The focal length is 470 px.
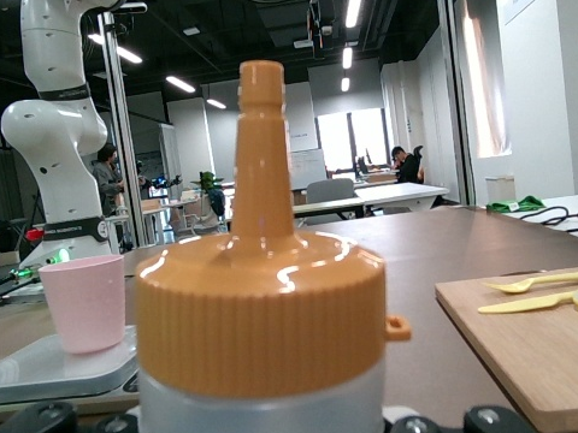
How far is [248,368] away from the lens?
0.260 feet

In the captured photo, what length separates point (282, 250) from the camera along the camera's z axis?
0.313 feet

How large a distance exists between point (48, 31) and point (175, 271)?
104.0 cm

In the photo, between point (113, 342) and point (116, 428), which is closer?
point (116, 428)

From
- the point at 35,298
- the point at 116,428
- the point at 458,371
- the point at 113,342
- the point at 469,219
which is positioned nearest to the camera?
the point at 116,428

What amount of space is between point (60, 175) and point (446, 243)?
800mm

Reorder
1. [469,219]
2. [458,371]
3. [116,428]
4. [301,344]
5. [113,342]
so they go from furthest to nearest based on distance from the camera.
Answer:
1. [469,219]
2. [113,342]
3. [458,371]
4. [116,428]
5. [301,344]

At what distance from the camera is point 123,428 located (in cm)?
11.2

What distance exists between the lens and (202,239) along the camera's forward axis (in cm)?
10.3

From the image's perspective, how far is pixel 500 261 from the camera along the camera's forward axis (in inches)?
28.59

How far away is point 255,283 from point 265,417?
2.3cm

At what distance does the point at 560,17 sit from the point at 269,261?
10.443ft

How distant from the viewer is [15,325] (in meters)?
0.757

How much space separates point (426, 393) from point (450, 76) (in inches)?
54.16

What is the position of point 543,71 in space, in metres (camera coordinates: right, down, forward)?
(1.629, -0.929, 2.862)

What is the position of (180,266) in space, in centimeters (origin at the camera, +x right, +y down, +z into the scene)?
(-2.1, 1.0, 9.0)

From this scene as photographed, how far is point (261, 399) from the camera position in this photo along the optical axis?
0.262ft

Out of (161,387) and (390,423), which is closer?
(161,387)

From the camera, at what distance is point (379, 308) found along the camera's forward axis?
0.092 metres

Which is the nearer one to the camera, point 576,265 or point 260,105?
point 260,105

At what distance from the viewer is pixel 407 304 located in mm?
581

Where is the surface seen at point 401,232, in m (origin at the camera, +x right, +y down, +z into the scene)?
(0.290, 0.042, 1.186)

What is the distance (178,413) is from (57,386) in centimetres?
37.2
